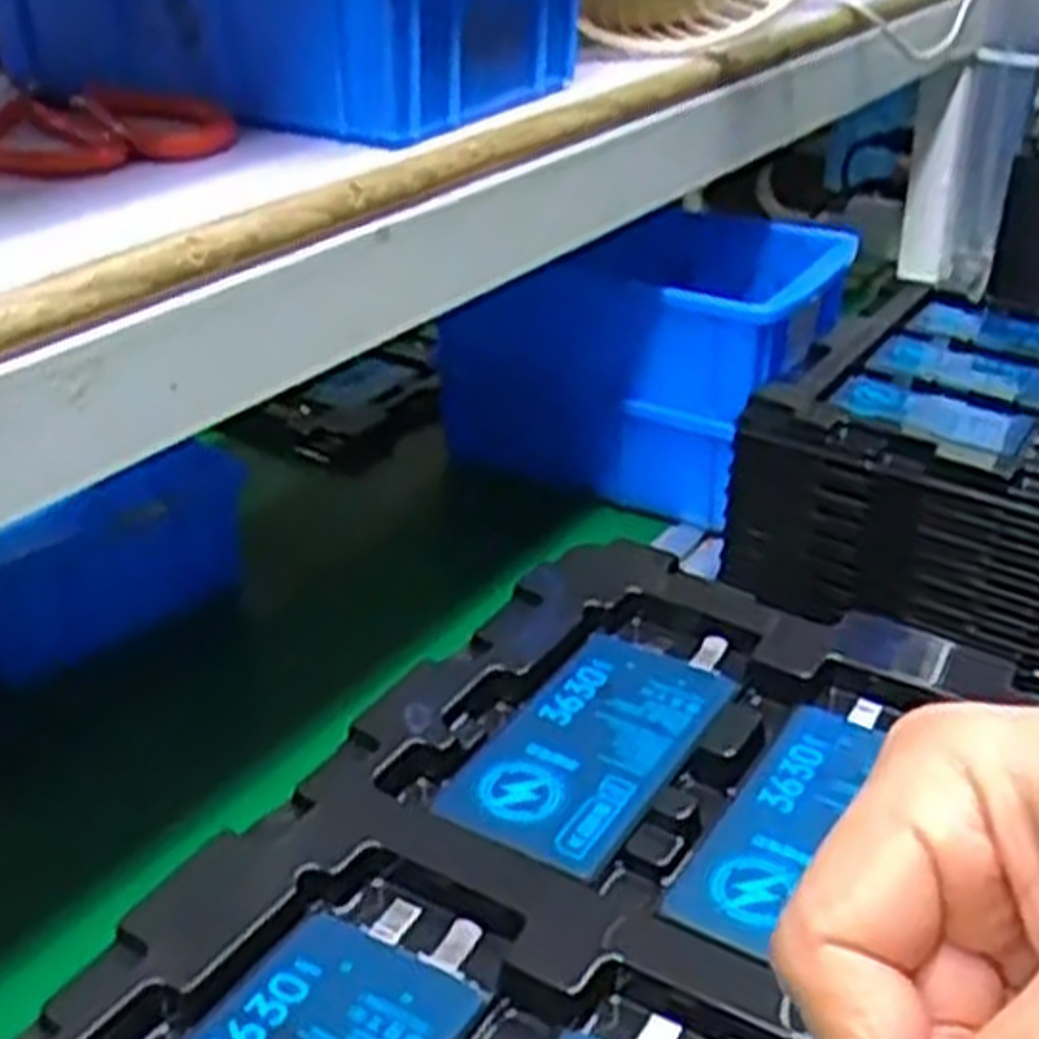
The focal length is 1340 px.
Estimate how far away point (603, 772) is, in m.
0.33
